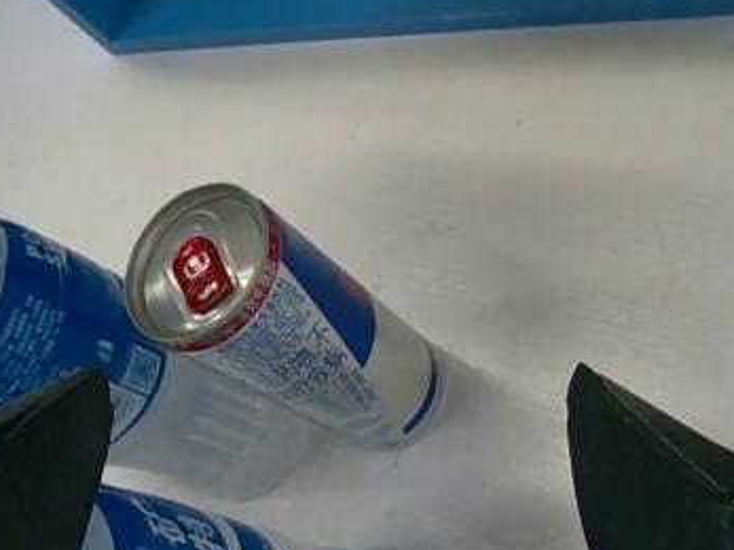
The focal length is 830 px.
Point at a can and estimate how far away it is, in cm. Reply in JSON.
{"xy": [231, 290], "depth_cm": 23.5}
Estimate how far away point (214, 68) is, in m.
0.488
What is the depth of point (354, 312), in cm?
27.3
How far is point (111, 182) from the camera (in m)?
0.491
